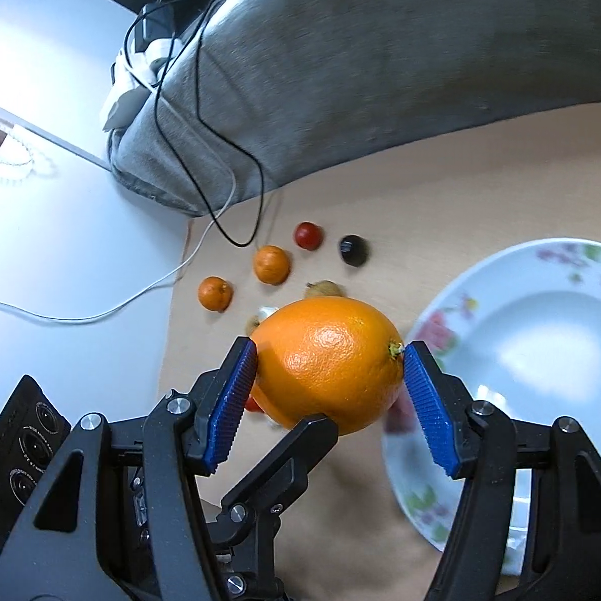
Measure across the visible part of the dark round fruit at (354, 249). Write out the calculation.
Physical span ≈ 2.4 cm
Endpoints: (354, 235), (354, 266)
Span in the image = 266 − 235 = 31 px
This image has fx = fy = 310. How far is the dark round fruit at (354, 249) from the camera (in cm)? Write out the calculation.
Depth = focal length × physical span / span in the image = 310 × 2.4 / 31 = 24.0 cm
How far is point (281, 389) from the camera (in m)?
0.121
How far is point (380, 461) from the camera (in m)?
0.180
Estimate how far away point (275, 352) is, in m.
0.127
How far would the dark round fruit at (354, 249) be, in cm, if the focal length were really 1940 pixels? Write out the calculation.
Depth = focal length × physical span / span in the image = 1940 × 2.4 / 31 = 150.2 cm
